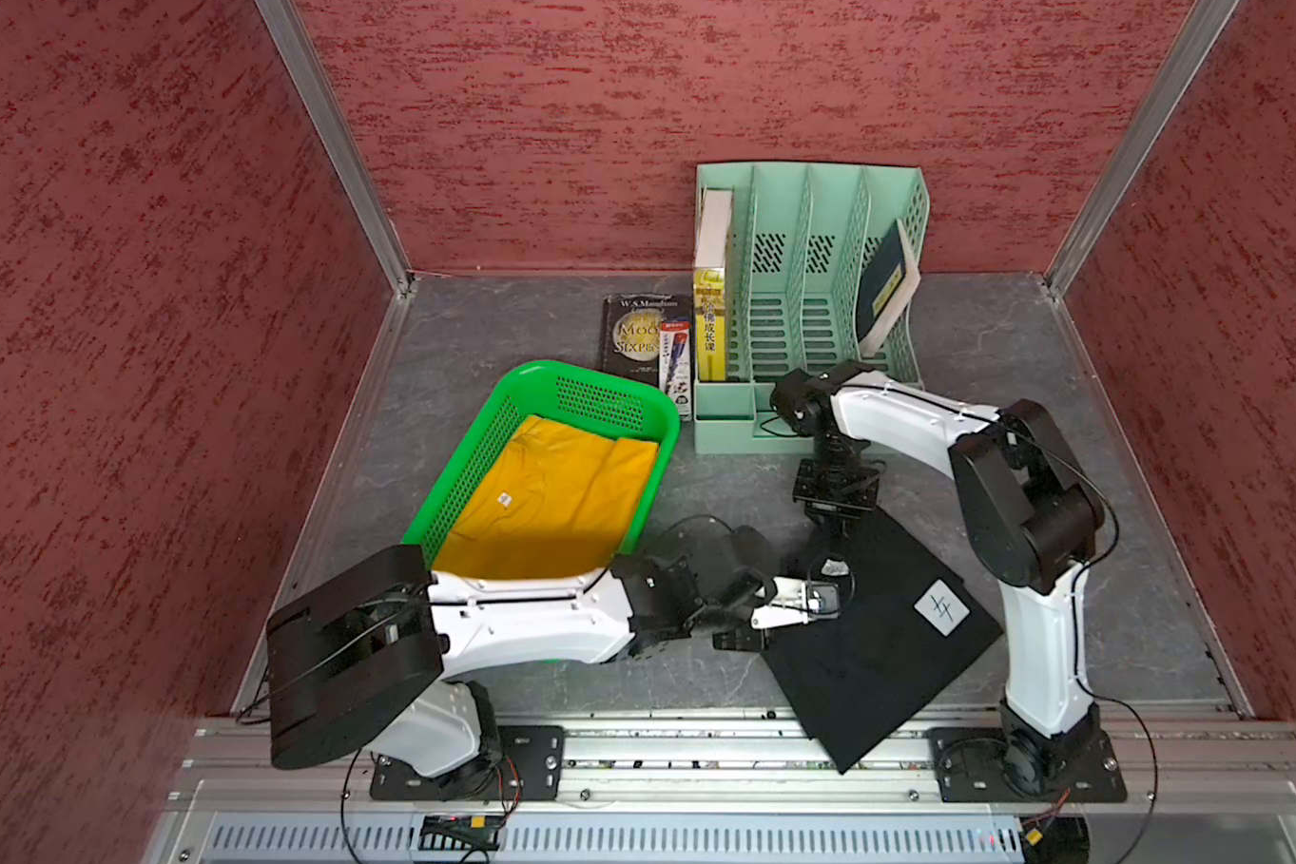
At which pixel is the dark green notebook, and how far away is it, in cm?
(889, 278), 102.7 cm
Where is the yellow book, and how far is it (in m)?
(710, 265), 0.864 m
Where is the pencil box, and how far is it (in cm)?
(675, 338), 109.3 cm
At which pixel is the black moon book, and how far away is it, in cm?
(631, 320), 114.0 cm
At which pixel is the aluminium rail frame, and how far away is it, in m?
(719, 814), 0.745 m
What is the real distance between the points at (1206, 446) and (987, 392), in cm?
28.4
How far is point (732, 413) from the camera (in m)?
1.025
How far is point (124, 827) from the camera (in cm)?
67.7
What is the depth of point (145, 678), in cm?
69.8
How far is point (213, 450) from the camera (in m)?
0.790
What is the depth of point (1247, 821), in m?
0.773
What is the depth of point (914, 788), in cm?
74.3
